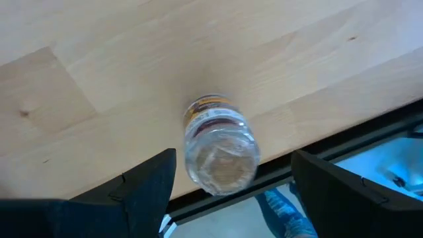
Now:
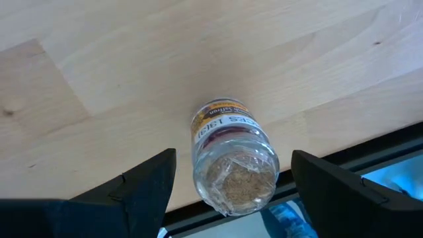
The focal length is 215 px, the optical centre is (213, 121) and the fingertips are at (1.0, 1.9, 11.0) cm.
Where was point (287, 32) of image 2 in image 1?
[270, 31]
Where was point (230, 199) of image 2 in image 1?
[217, 181]
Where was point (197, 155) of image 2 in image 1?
[188, 144]
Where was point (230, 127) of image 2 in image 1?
[215, 119]
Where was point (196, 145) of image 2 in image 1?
[187, 136]
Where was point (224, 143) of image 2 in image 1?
[210, 132]
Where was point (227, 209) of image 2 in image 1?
[216, 190]
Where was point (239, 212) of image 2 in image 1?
[226, 192]
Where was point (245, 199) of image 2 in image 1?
[231, 180]
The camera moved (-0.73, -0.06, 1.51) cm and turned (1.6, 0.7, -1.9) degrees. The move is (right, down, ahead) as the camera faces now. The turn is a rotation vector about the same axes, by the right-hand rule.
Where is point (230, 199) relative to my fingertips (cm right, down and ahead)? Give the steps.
Same point in image 1: (217, 181)
Lens distortion: small
Corrected for the turn = (217, 181) rotated by (-1.6, -0.7, 1.9) degrees = (212, 188)
Disparity in x = 212 − 230 = -18 px
Pixels from centre = 212 − 213 = -1 px
Depth = (focal length × move right − pixels from centre × move ahead) ÷ disparity = (215 × (-0.73) − (-1) × 1.51) ÷ (-18) = (-156.95 − (-1.51)) ÷ (-18) = -155.44 ÷ (-18) = 8.6 cm
Right of the camera = (x − centre x) × depth ÷ focal length = (230 − 213) × 8.6 ÷ 215 = 0.7 cm
Down from the camera = (y − centre y) × depth ÷ focal length = (199 − 121) × 8.6 ÷ 215 = 3.1 cm
From the fingertips = (right, down, depth) − fingertips = (0.7, 3.1, 8.6) − (1.0, 1.9, 11.0) = (-0.3, 1.2, -2.4) cm
Between the fingers? maybe
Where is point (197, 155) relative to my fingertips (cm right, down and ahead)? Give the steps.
Same point in image 1: (188, 144)
Lens distortion: small
Corrected for the turn = (188, 144) rotated by (-1.6, -0.7, 1.9) degrees = (184, 149)
Disparity in x = 184 − 197 = -13 px
Pixels from centre = 184 − 213 = -29 px
Depth = (focal length × move right − pixels from centre × move ahead) ÷ disparity = (215 × (-0.73) − (-29) × 1.51) ÷ (-13) = (-156.95 − (-43.79)) ÷ (-13) = -113.16 ÷ (-13) = 8.7 cm
Right of the camera = (x − centre x) × depth ÷ focal length = (197 − 213) × 8.7 ÷ 215 = -0.6 cm
Down from the camera = (y − centre y) × depth ÷ focal length = (155 − 121) × 8.7 ÷ 215 = 1.4 cm
From the fingertips = (right, down, depth) − fingertips = (-0.6, 1.4, 8.7) − (1.0, 1.9, 11.0) = (-1.6, -0.5, -2.3) cm
Between the fingers? maybe
